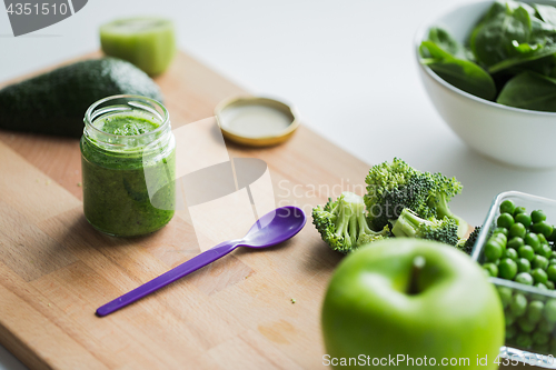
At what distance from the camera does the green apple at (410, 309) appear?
34.6 cm.
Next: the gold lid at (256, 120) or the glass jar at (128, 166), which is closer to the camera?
The glass jar.
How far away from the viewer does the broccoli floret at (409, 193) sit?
44.4 cm.
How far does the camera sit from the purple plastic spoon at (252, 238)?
46.1 cm.
